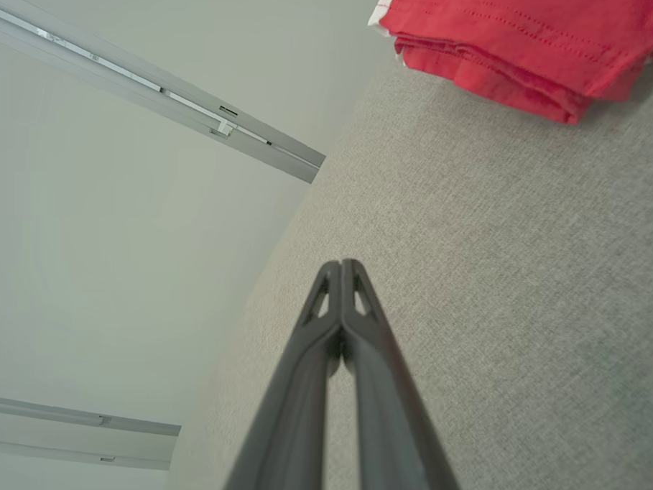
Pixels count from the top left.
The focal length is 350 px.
How far into the scene is the garment located at (559, 35), counting from the camera?
=> Approximately 14.2 centimeters.
depth check: the spot at pixel (399, 307) beyond the spot at pixel (74, 238)?
=> no
How far is the spot at pixel (74, 238) away from the garment located at (559, 35)?
=> I get 82.6 centimeters.
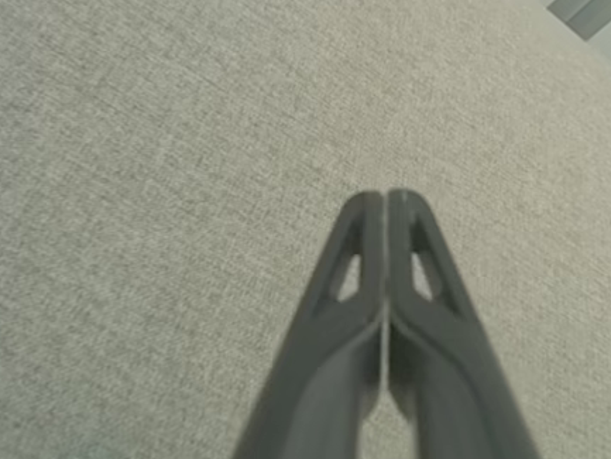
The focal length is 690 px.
How far into the scene is the spot at pixel (549, 349), counting from the camera?
=> Approximately 23.2 centimeters.
depth check: the spot at pixel (511, 294) beyond the spot at pixel (129, 458)?
=> yes
How far is the spot at pixel (549, 349) away from the spot at pixel (106, 328)?
=> I get 14.9 centimeters.
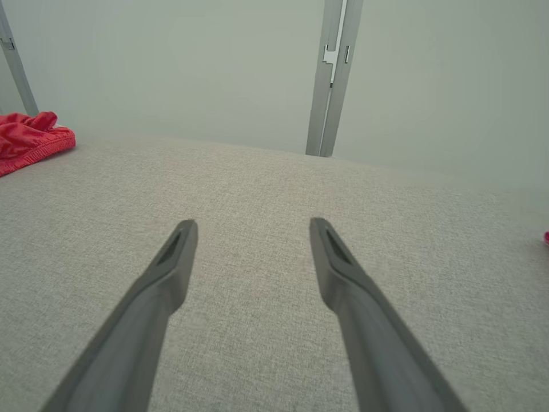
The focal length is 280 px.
How far into the scene is the grey post located at (334, 75), counting from the camera?
=> Approximately 64.0 centimeters.
depth check: the spot at pixel (271, 229) beyond the table located at (248, 172)?
=> no
How far is the grey post located at (334, 75) away from the spot at pixel (82, 270)?
=> I get 61.8 centimeters.
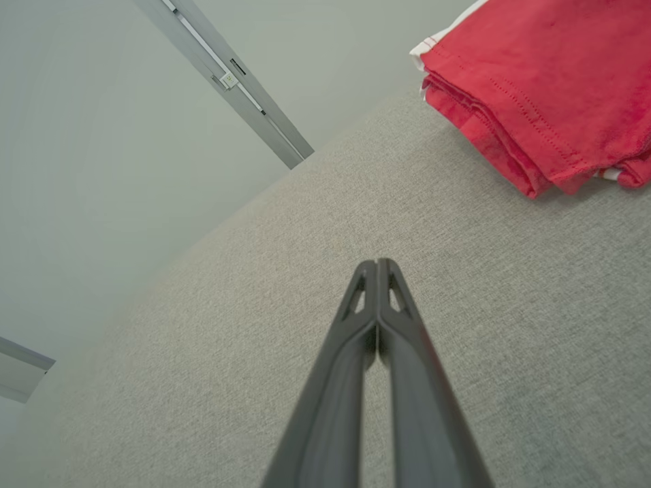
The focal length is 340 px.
How far into the scene is the spot at pixel (240, 390), counting from the camera?
=> Approximately 24.6 centimeters.
depth check: the garment located at (596, 86) beyond the spot at pixel (20, 135)?
=> no
How far is the spot at pixel (308, 47) away from the garment located at (596, 86)?
=> I get 59.1 centimeters.
